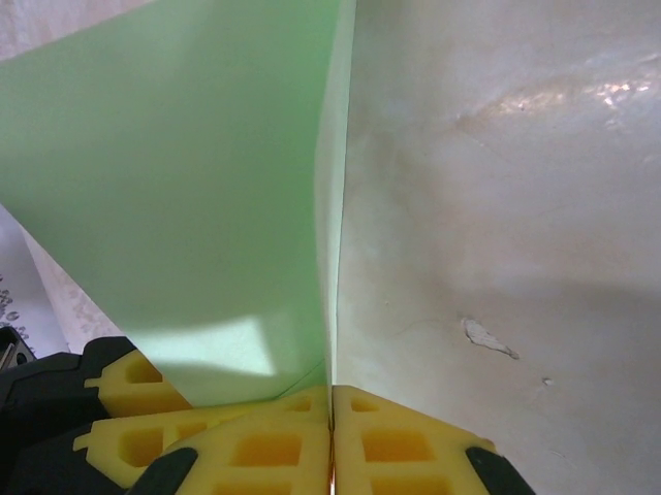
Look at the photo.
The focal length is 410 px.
Estimate the camera's range to the point at (448, 221).
1) 27 mm 2) 84 mm 3) 146 mm 4) 48 mm
2

In this picture, how far from the camera is the point at (313, 69)?
1) 136 mm 2) 72 mm
2

Camera-to-point at (354, 457) range?
1) 29 mm 2) 61 mm 3) 128 mm
2

From the camera's point of view, which is nearer: the point at (327, 434) or the point at (233, 361)?
1) the point at (233, 361) 2) the point at (327, 434)
2

